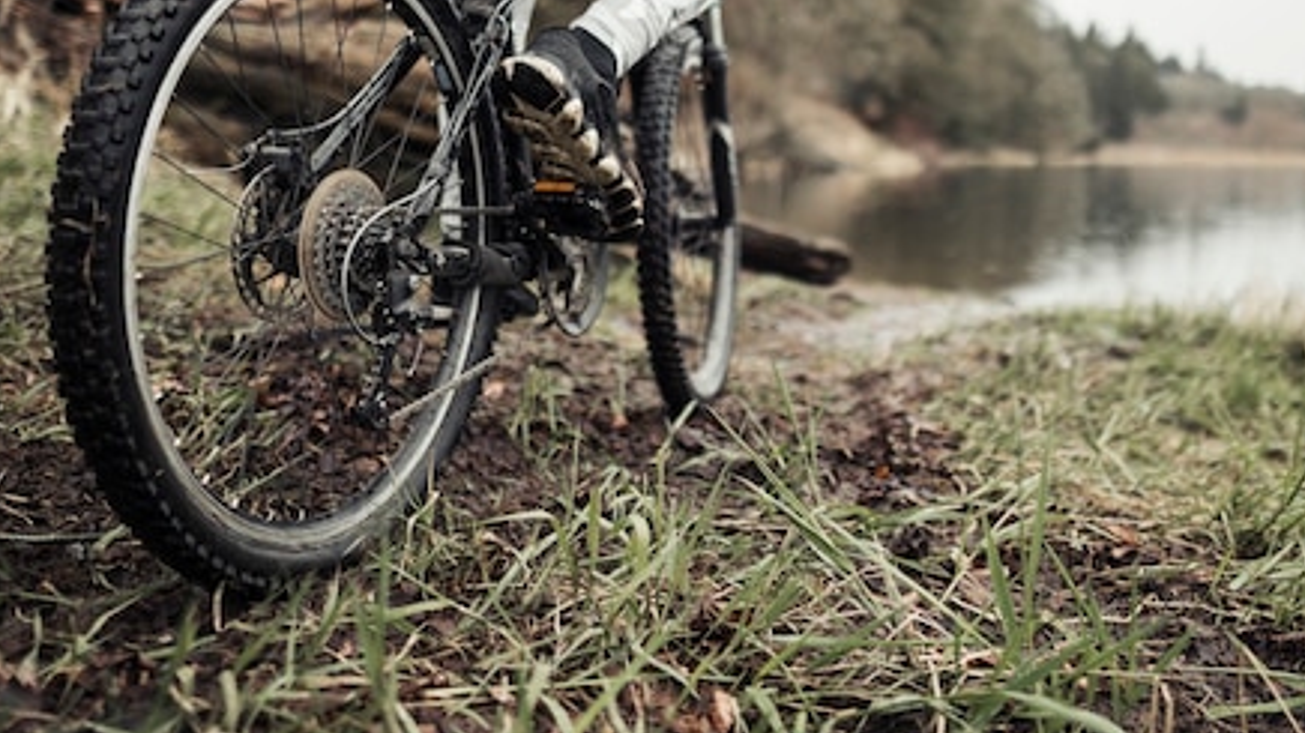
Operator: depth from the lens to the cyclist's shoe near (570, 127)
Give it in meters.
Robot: It's about 1.408 m away.
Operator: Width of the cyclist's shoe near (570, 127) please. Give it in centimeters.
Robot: About 10.4 cm.
